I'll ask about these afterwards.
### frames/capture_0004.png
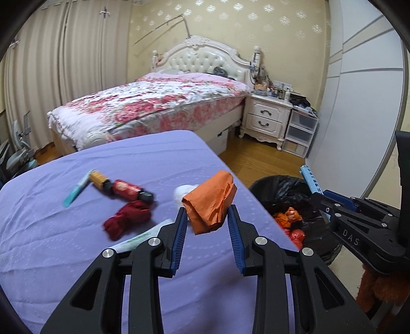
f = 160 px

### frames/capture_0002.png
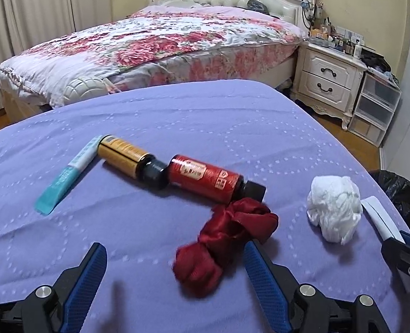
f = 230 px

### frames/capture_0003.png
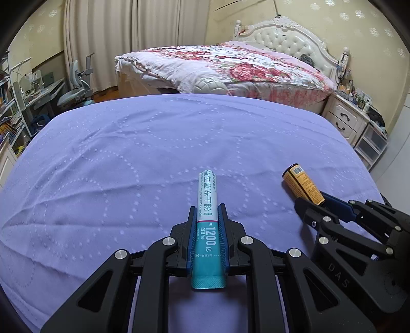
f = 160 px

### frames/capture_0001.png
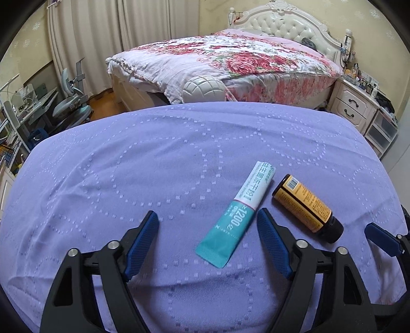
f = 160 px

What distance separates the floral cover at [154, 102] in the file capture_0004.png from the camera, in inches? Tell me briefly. Roughly 27.5 inches from the viewpoint.
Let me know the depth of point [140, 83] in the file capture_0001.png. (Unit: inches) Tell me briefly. Estimated at 18.0 inches.
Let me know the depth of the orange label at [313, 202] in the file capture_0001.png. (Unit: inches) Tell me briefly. Somewhere near 3.9 inches.
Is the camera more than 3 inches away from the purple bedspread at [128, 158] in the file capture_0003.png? yes
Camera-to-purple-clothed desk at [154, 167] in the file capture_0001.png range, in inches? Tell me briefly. Maybe 5.9 inches.
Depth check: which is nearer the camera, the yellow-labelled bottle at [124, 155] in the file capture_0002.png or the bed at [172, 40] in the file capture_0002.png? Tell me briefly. Going with the yellow-labelled bottle.
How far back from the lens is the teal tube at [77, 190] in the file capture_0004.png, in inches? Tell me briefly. Looks like 8.4 inches.
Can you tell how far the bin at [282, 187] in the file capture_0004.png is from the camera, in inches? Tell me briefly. Close to 15.8 inches.
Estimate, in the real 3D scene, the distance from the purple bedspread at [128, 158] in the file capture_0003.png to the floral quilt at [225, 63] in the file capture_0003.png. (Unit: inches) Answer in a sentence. My estimate is 22.0 inches.
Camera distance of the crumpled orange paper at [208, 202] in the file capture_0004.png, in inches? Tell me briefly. About 4.5 inches from the camera.
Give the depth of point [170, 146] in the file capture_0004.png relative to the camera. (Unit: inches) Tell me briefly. Estimated at 13.9 inches.
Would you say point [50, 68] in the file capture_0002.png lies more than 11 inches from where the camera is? yes
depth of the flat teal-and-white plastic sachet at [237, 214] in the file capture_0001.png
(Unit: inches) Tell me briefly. Around 4.4 inches.
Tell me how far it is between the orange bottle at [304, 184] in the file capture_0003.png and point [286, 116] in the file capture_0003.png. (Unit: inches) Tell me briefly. Looks like 7.6 inches.
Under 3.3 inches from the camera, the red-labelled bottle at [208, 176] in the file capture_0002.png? no
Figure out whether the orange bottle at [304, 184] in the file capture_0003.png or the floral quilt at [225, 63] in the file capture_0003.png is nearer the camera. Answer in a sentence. The orange bottle is the nearer one.
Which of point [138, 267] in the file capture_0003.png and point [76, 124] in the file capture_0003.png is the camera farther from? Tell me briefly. Farther: point [76, 124] in the file capture_0003.png
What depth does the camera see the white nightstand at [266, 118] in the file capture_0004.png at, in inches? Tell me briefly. Approximately 62.6 inches.
